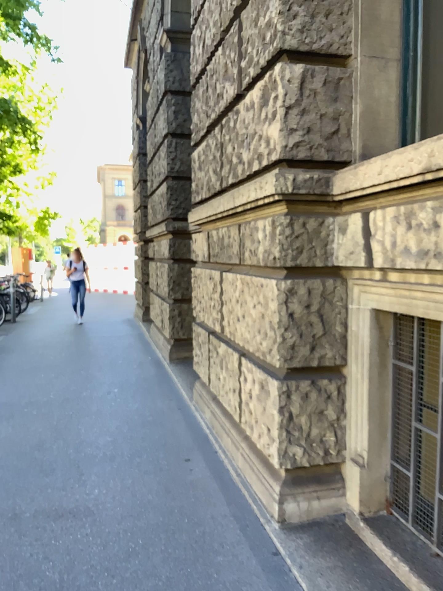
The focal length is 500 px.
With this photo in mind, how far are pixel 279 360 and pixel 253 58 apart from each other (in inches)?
63.8

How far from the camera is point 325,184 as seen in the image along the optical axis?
2395 mm

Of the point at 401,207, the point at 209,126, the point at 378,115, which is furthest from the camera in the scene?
the point at 209,126

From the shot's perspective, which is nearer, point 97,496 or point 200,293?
point 97,496

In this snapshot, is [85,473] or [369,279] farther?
[85,473]

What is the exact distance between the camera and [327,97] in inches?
94.8

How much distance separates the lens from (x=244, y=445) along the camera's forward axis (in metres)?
3.08

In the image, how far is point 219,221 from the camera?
3451 millimetres

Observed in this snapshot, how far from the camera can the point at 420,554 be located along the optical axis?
2.08 m

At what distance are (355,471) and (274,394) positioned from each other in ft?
1.83

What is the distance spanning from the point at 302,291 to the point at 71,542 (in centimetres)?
170

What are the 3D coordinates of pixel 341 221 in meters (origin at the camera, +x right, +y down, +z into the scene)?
(0.57, -0.35, 2.40)

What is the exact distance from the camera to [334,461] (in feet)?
8.52

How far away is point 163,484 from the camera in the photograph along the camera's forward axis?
3.06 meters

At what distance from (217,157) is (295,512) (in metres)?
2.30

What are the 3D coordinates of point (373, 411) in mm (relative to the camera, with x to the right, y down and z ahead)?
(715, 553, 2354)

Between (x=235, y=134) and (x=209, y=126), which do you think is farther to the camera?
(x=209, y=126)

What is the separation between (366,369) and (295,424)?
0.46m

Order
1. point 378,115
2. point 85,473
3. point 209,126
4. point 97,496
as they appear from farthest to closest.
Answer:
point 209,126
point 85,473
point 97,496
point 378,115

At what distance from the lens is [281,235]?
2.41 m

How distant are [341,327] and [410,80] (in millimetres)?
1263

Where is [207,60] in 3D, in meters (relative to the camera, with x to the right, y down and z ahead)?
(-0.11, -1.78, 3.79)

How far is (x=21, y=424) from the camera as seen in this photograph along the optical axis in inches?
167
